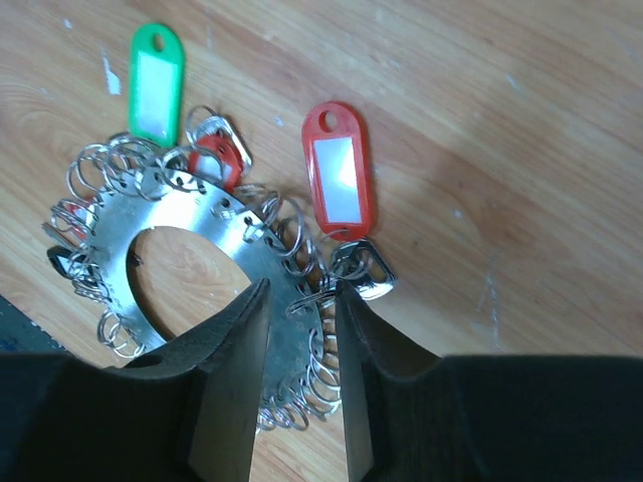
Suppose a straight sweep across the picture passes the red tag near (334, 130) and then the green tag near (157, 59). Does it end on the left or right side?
left
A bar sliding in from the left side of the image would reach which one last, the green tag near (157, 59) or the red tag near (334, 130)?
the red tag
